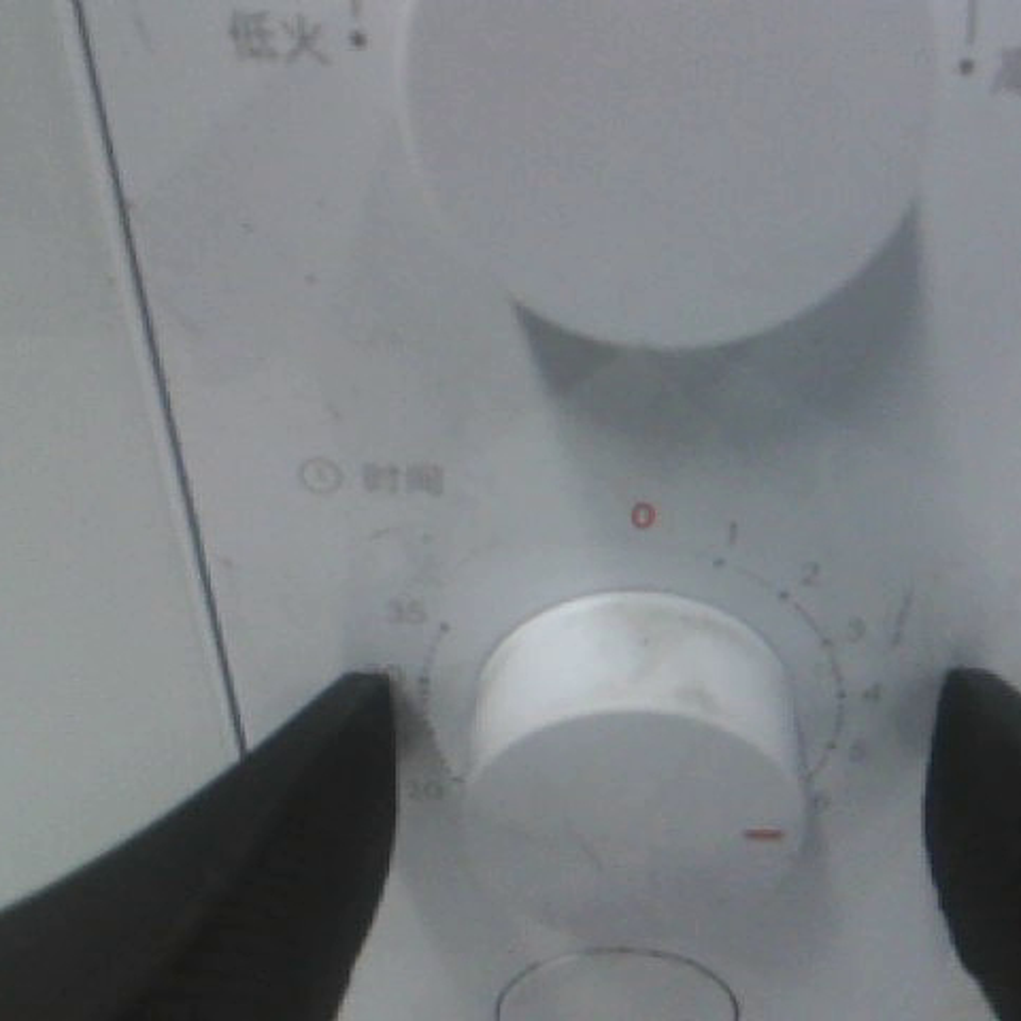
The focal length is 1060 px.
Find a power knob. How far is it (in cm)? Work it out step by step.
Position in the image: (662, 169)
Endpoints: (426, 175), (911, 175)
Apparent span = 911 - 426 = 485 px
Actual span ~ 3.6 cm
Distance = focal length * actual span / apparent span = 1060 * 3.6 / 485 = 7.9 cm
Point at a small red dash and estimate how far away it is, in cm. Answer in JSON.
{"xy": [762, 834], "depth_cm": 11.3}
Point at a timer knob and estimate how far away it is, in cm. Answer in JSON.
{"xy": [634, 732], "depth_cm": 10.5}
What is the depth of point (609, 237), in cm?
8.2
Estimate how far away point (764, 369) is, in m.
0.10
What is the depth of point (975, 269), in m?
0.10
